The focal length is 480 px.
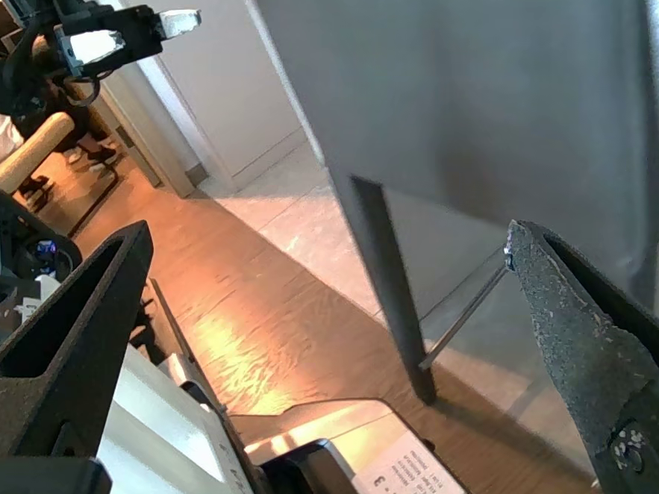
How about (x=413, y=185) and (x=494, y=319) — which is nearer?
(x=413, y=185)

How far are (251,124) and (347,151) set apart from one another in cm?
133.6

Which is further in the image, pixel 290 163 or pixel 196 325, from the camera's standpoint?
pixel 290 163

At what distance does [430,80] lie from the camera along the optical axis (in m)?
0.369

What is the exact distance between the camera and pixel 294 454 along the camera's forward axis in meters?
0.677

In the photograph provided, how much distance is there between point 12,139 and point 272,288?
148.9 cm

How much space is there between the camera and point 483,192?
0.413 m

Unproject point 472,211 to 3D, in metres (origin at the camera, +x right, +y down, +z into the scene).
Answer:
(0.127, -0.032, 0.439)

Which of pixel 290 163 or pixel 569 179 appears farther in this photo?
pixel 290 163

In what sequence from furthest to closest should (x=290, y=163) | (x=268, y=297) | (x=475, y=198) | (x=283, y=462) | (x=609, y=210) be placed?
(x=290, y=163) > (x=268, y=297) > (x=283, y=462) > (x=475, y=198) > (x=609, y=210)

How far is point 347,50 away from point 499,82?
0.486 ft

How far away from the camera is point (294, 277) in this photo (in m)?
1.288

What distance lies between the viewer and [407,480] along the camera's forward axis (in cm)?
58.6

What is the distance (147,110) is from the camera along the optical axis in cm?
178.9

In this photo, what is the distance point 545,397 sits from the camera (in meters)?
0.832

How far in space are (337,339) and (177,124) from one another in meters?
1.181

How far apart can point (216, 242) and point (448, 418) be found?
3.225ft

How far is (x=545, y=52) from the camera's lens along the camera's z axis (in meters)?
0.286

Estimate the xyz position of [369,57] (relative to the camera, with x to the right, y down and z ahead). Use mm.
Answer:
(33, -157, 403)

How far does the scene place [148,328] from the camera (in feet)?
2.076

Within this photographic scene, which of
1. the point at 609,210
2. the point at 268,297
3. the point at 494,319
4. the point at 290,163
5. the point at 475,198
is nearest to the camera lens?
the point at 609,210

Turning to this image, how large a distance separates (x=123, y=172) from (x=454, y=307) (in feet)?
6.691

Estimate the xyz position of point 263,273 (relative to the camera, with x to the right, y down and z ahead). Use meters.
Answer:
(-0.190, 0.075, 1.356)
